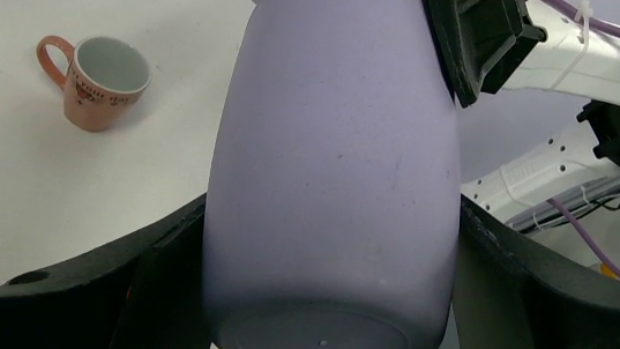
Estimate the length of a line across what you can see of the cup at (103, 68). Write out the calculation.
True span ≈ 7.9 cm
Endpoints: (61, 89), (138, 52)
Span in the image = √((138 - 61)² + (89 - 52)²) = 85 px
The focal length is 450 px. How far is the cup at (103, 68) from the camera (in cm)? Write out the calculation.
Depth = focal length × true span / span in the image = 450 × 7.9 / 85 = 41.8 cm
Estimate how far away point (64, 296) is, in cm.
6.2
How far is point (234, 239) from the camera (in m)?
0.09
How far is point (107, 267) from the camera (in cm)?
8.1
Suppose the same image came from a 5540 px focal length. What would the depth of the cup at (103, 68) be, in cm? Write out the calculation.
Depth = focal length × true span / span in the image = 5540 × 7.9 / 85 = 514.9 cm
